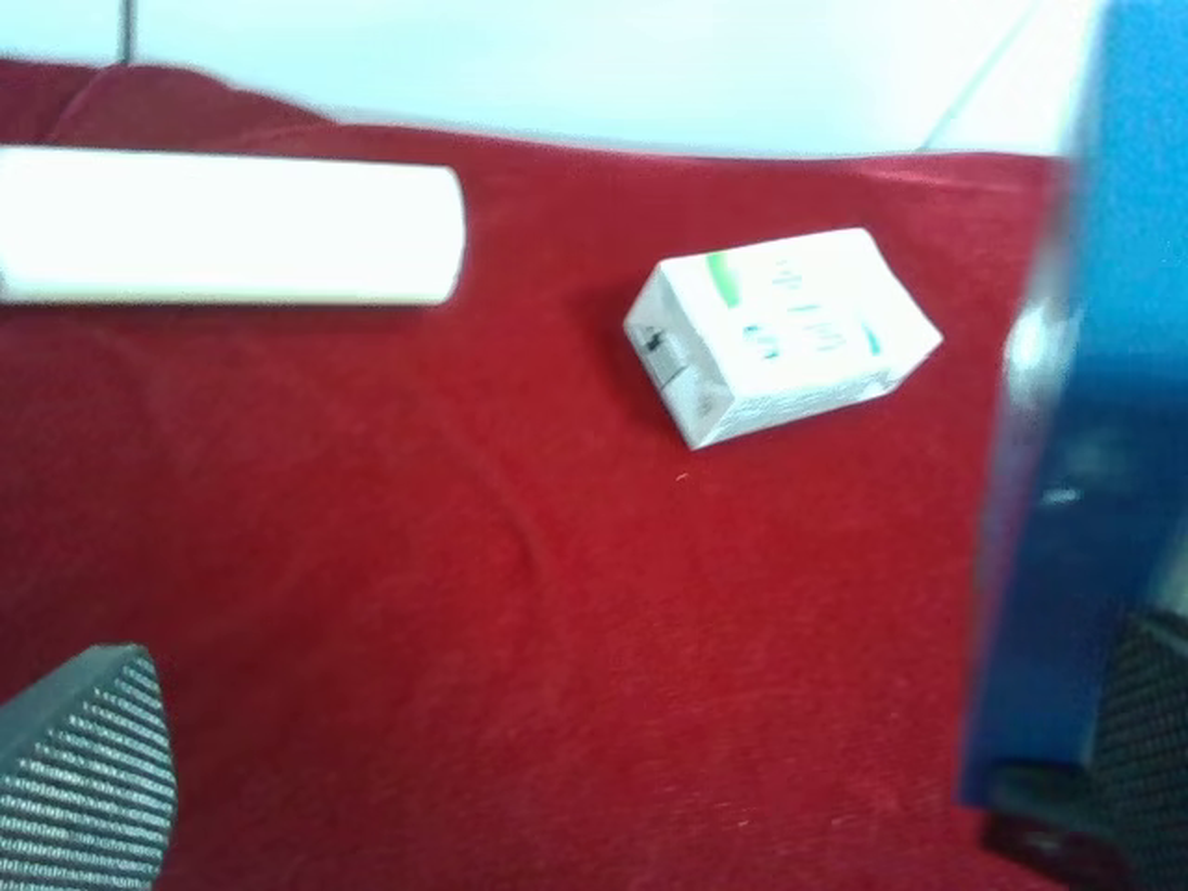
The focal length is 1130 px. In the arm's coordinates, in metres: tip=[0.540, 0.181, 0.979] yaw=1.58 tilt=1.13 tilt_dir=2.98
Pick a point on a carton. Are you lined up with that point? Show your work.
Carton: at (780, 335)
Spot straight below the gripper: below the image
Error right in the image ≈ 0.132 m
Error up in the image ≈ 0.256 m
Image right, in the arm's axes = (cos(yaw), sin(yaw)) = (cos(1.58), sin(1.58)) = (-0.009, 1.000)
Image up, in the arm's axes = (-sin(yaw), cos(yaw)) = (-1.000, -0.009)
Move = error right × image right + error up × image up = 0.132 × (-0.009, 1.000) + 0.256 × (-1.000, -0.009) = (-0.257, 0.130) m
New position = tip + move = (0.540, 0.181) + (-0.257, 0.130) = (0.283, 0.311) m
Length of the move = √((-0.257)² + 0.130²) = 0.288 m
Lined up (within 0.02 m)? 0.288 ≥ 0.02, so no
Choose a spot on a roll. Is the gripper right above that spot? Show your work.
Roll: at (221, 227)
Spot straight below the gripper: below the image
Error right in the image ≈ -0.074 m
Error up in the image ≈ 0.243 m
Image right, in the arm's axes = (cos(yaw), sin(yaw)) = (cos(1.58), sin(1.58)) = (-0.009, 1.000)
Image up, in the arm's axes = (-sin(yaw), cos(yaw)) = (-1.000, -0.009)
Move = error right × image right + error up × image up = -0.074 × (-0.009, 1.000) + 0.243 × (-1.000, -0.009) = (-0.242, -0.076) m
New position = tip + move = (0.540, 0.181) + (-0.242, -0.076) = (0.298, 0.105) m
Length of the move = √((-0.242)² + (-0.076)²) = 0.254 m
Lined up (within 0.02 m)? 0.254 ≥ 0.02, so no
